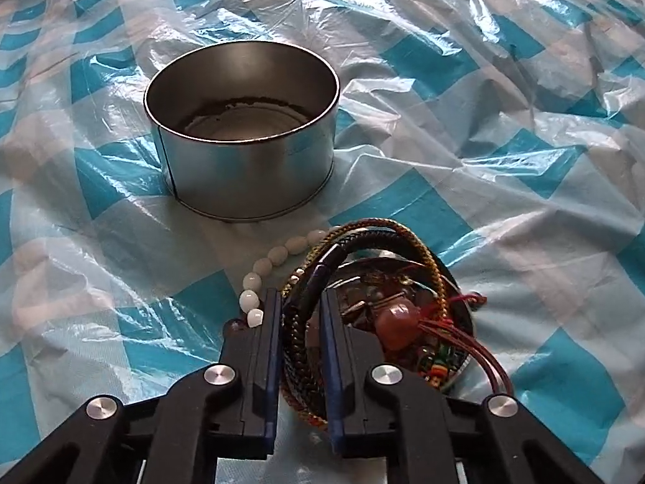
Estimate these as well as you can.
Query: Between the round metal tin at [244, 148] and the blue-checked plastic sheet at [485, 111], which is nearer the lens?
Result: round metal tin
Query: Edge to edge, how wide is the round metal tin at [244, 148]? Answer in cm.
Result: 8.2
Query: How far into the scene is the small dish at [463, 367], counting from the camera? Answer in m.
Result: 0.118
